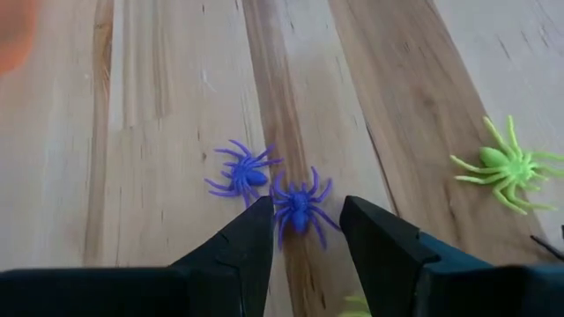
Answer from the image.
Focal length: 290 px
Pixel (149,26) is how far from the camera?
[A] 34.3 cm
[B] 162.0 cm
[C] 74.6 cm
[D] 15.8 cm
[D] 15.8 cm

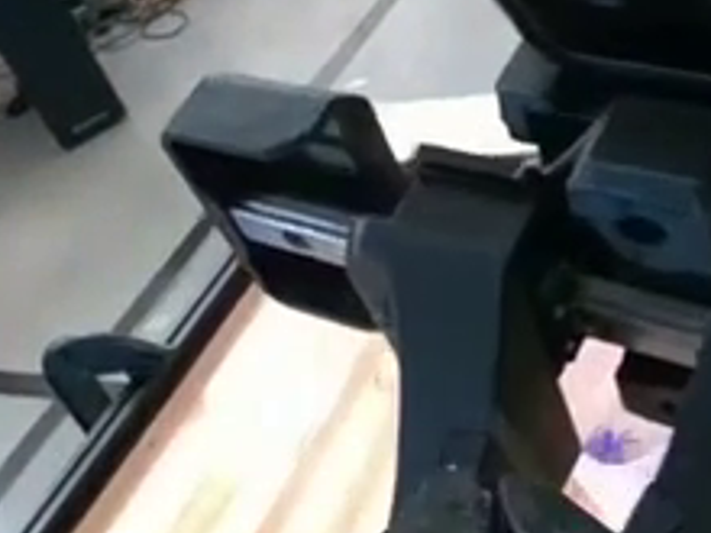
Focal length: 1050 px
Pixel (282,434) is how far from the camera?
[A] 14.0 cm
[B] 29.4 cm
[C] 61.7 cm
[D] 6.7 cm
[C] 61.7 cm

